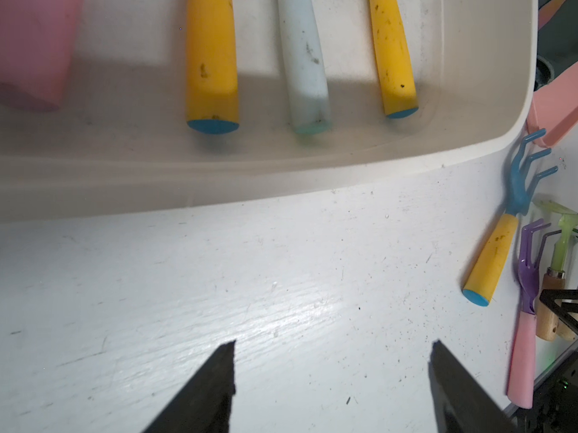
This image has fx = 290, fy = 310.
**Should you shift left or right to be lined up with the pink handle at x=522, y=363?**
right

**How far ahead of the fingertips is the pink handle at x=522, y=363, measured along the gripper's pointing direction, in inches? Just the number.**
6.2

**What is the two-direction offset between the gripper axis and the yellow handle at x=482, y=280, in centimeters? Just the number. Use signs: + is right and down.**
[15.0, 11.3]

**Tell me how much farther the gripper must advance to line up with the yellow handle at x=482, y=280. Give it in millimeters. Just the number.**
154

